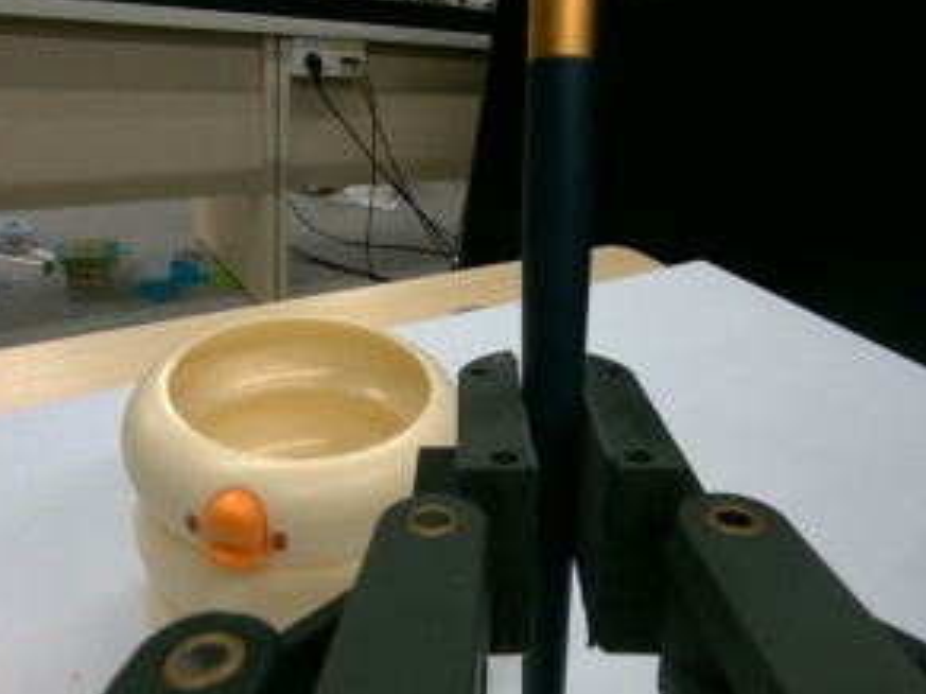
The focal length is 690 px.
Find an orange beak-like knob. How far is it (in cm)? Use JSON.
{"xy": [237, 517], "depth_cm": 16.9}
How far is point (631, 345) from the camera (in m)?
0.480
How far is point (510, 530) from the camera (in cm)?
7.9
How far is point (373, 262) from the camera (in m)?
2.054
